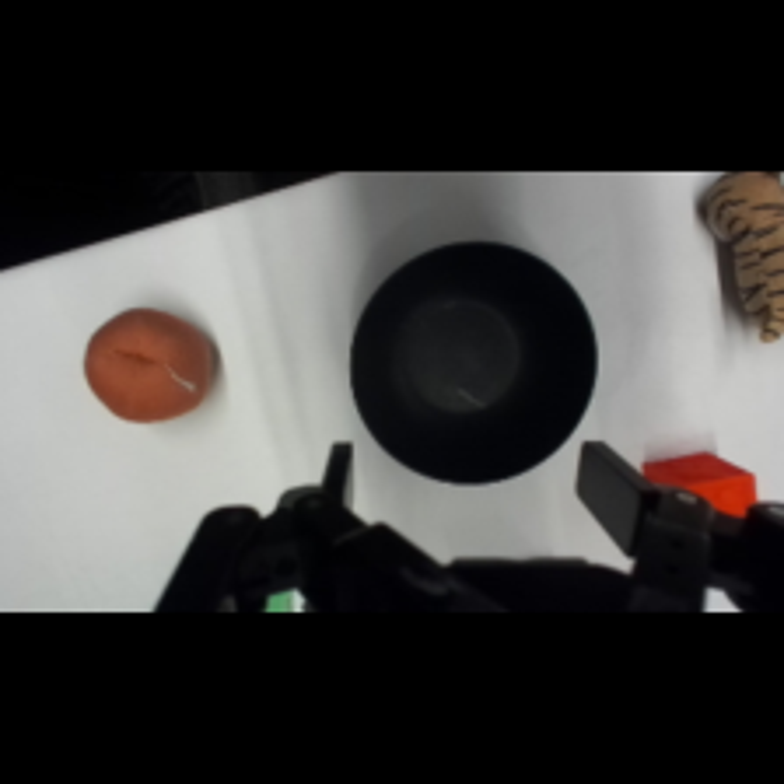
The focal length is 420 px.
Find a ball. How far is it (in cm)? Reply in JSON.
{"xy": [152, 362], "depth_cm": 31.7}
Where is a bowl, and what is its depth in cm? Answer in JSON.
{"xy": [474, 362], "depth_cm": 36.4}
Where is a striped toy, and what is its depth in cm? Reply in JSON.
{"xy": [750, 246], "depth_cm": 29.6}
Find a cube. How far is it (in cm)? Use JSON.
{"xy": [698, 477], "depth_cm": 32.8}
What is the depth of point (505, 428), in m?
0.353
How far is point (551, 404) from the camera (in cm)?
33.1
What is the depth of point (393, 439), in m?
0.333
